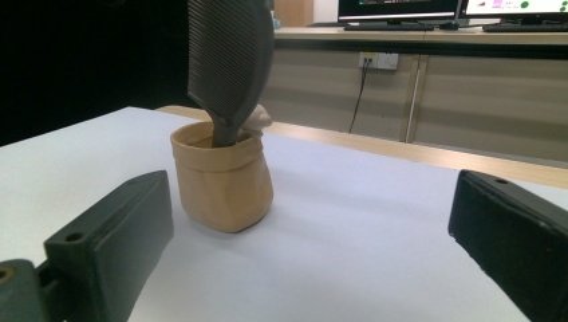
From where the picture was taken, pixel (544, 289) is about 6.2 cm away.
Pixel (315, 258) sits 22.1 cm from the camera.
Taking depth into account, pixel (291, 102) and pixel (544, 289) are 163.9 cm apart.
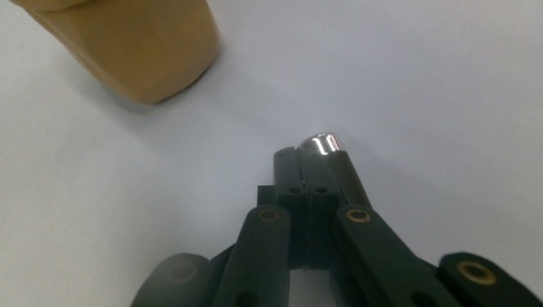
From where the picture was taken, pixel (475, 26) is about 13.7 cm away.
Pixel (445, 178) sits 11.3 cm from the camera.
Taking depth into account, pixel (445, 178) and pixel (21, 214) are 19.9 cm apart.
